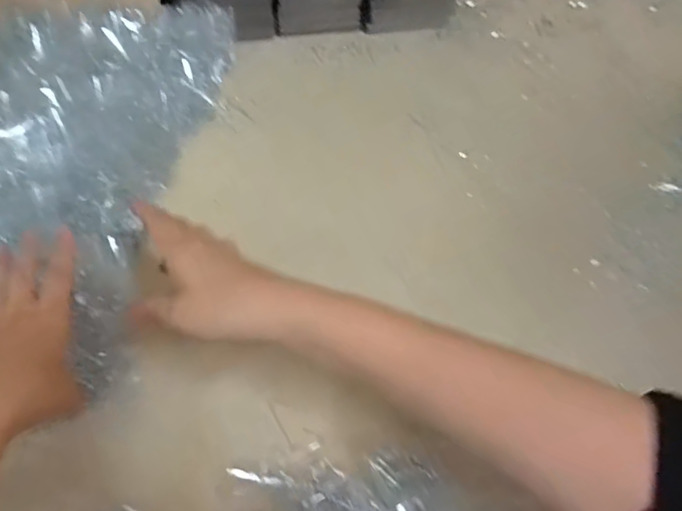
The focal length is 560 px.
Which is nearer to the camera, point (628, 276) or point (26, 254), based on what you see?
point (26, 254)

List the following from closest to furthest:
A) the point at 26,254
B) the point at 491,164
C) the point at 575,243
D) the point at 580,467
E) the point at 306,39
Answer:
the point at 580,467 < the point at 26,254 < the point at 575,243 < the point at 491,164 < the point at 306,39

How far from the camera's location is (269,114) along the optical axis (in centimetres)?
60.1

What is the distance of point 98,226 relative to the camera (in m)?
0.42

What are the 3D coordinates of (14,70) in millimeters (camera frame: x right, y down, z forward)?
(-347, -198, 526)

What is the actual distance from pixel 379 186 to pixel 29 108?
14.11 inches

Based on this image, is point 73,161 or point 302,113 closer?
point 73,161

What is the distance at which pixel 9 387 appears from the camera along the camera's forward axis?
0.26 m

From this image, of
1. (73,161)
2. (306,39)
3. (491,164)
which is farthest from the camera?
(306,39)

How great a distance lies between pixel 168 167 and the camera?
508 millimetres

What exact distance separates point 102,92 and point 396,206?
1.040 feet

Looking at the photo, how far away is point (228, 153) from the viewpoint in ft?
1.82

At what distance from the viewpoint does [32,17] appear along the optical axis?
58.4 cm

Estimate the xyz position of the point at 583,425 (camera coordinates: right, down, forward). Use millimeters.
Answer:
(99, 70, 275)

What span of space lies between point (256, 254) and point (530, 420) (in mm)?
294

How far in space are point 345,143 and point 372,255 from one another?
13.4 centimetres

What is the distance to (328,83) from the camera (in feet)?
2.09

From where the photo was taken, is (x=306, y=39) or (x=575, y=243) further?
(x=306, y=39)

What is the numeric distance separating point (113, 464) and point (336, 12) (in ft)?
1.84

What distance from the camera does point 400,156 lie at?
1.915 feet

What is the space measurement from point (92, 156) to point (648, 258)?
1.555 ft

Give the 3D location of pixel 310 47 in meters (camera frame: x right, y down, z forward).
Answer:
(-0.041, -0.260, 0.675)

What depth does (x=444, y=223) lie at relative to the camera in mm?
543
